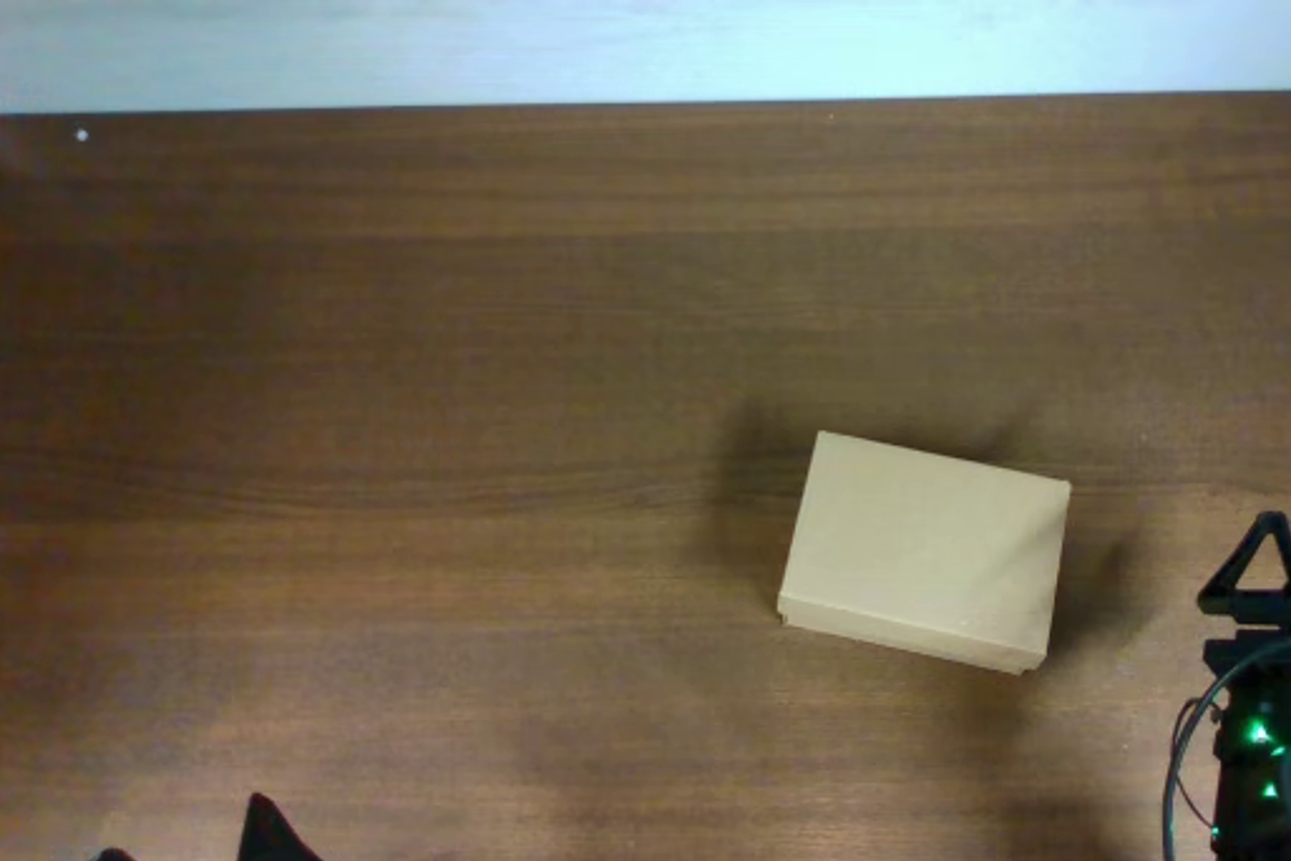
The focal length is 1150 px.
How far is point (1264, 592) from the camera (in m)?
0.69
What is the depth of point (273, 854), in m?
0.58
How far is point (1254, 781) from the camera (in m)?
0.63
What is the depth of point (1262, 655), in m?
0.68
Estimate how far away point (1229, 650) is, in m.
0.70
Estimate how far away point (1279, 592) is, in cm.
68.8
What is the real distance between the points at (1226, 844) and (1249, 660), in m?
0.11
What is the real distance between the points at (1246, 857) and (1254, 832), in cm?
3.7
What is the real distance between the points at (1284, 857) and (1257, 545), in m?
0.20
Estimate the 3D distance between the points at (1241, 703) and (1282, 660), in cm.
4.0
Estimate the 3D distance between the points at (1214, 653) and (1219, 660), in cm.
0.8
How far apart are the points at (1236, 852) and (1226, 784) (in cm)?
3.9
